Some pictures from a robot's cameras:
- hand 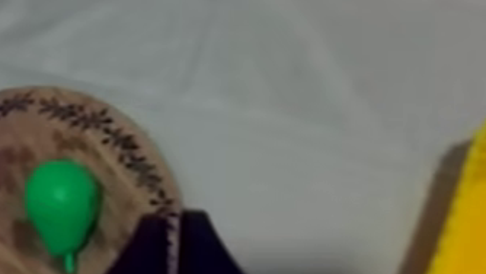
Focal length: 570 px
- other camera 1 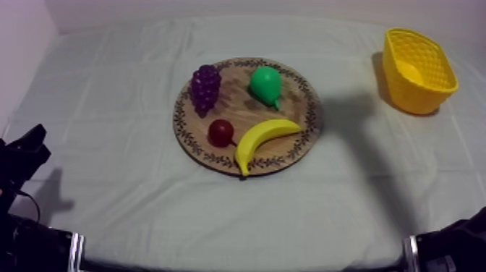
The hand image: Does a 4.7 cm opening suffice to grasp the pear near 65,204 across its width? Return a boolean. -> False
